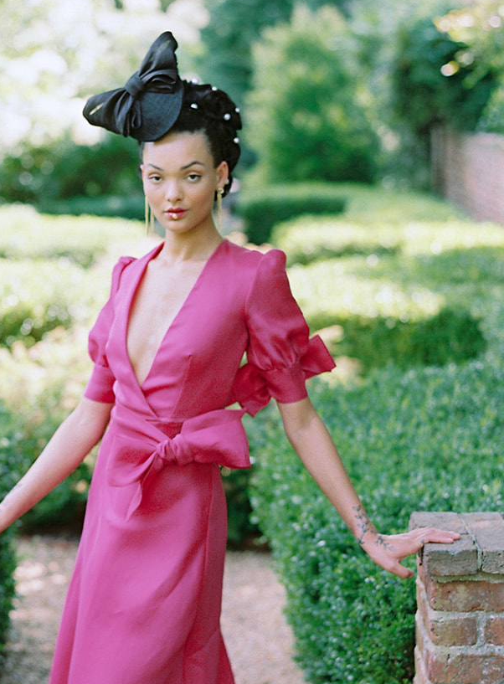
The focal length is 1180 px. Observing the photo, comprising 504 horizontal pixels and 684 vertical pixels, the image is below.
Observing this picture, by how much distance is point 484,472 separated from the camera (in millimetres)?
3377

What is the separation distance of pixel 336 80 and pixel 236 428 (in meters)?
15.4

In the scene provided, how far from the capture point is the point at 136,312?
8.69 ft

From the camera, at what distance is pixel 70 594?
2.72 metres

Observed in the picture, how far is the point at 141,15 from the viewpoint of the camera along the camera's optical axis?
58.4ft

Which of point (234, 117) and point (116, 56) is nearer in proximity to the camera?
point (234, 117)

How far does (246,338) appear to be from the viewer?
2.64 m

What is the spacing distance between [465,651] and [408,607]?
0.39 m

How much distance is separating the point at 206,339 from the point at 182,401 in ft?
0.48

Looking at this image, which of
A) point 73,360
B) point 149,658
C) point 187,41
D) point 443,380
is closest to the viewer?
point 149,658

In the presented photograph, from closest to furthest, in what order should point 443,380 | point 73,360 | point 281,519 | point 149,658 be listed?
point 149,658 < point 281,519 < point 443,380 < point 73,360

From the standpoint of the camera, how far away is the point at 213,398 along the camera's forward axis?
8.56ft

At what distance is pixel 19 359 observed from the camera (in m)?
6.41

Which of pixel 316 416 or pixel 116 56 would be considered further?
pixel 116 56

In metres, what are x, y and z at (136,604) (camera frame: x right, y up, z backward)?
(-0.25, -0.58, -2.55)

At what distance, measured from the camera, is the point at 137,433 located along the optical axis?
2.59 meters

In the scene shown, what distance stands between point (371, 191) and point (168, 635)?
13193 millimetres

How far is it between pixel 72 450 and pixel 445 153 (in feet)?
46.9

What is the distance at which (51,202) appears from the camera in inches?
649

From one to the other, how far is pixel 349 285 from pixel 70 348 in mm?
1712

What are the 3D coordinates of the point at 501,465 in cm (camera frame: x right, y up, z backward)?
(72, -36, -346)

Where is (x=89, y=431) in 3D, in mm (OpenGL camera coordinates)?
(-386, -212, -2766)

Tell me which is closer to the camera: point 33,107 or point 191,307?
point 191,307
